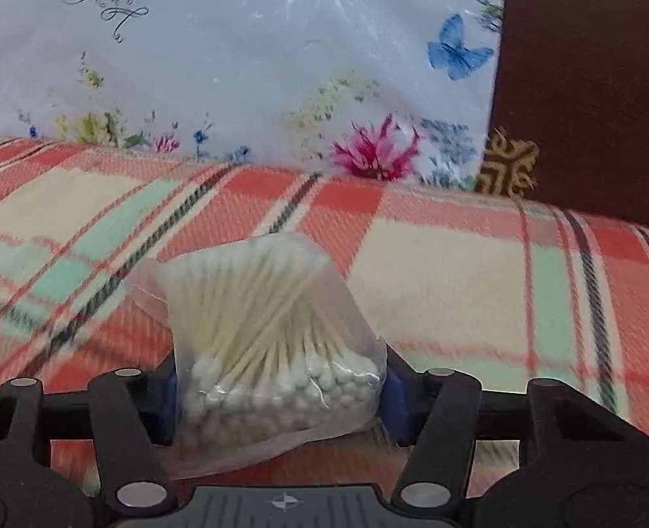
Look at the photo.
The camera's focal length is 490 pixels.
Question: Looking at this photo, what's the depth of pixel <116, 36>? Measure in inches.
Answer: approximately 10.9 inches

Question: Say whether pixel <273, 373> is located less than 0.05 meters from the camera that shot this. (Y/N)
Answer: N

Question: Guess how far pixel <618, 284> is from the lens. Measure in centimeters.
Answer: approximately 20.4 centimeters

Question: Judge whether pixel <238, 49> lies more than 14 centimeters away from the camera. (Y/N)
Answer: Y

